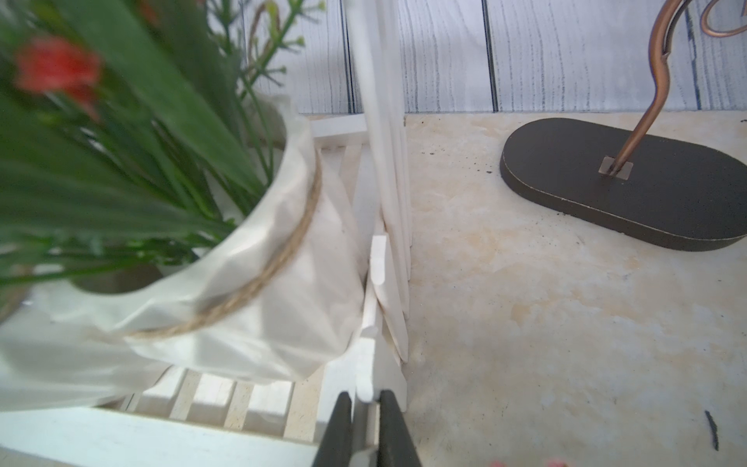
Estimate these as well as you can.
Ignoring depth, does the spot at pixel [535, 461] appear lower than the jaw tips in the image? yes
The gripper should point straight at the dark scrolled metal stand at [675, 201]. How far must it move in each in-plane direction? right 26.9 cm; up 1.8 cm
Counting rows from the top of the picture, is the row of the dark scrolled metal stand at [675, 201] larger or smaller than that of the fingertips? smaller
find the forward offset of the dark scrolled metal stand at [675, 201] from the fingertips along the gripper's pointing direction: 16.2 cm
